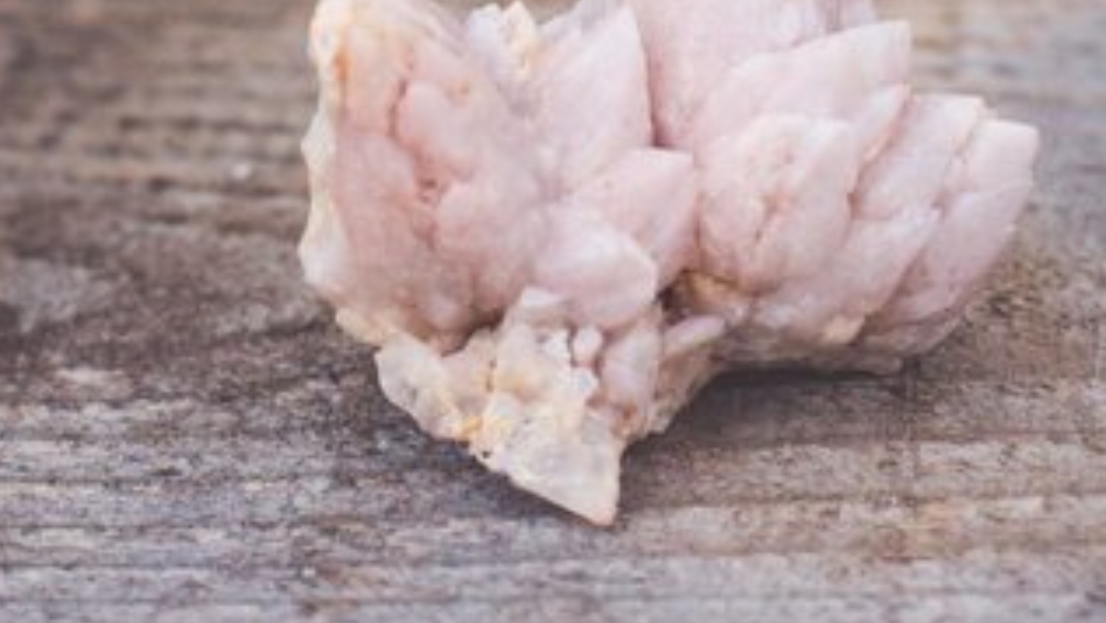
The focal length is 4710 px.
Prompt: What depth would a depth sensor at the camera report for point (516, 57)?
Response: 47.2 centimetres

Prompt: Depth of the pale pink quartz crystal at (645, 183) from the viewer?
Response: 46.2 centimetres

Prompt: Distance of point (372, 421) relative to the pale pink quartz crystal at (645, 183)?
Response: 3.7 centimetres

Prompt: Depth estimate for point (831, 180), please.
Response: 45.9 centimetres

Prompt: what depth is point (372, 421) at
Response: 47.0 centimetres

